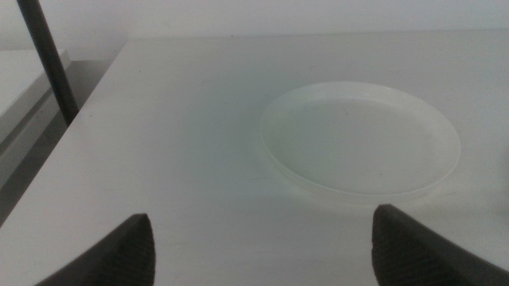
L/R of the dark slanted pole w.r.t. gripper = left
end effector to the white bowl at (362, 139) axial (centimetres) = 24.8
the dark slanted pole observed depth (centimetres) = 38.4
